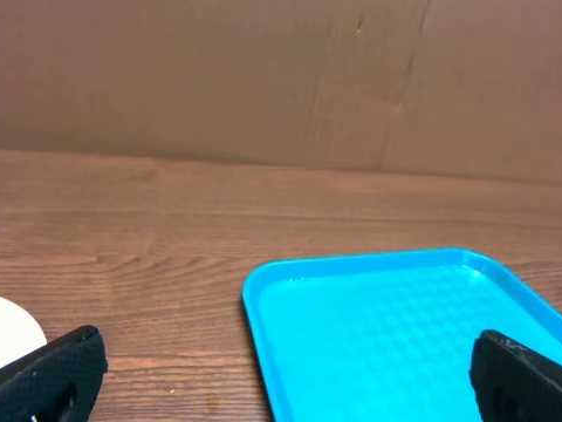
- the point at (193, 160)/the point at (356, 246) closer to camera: point at (356, 246)
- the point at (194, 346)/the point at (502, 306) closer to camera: point at (194, 346)
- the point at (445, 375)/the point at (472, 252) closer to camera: point at (445, 375)
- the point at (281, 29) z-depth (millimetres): 527
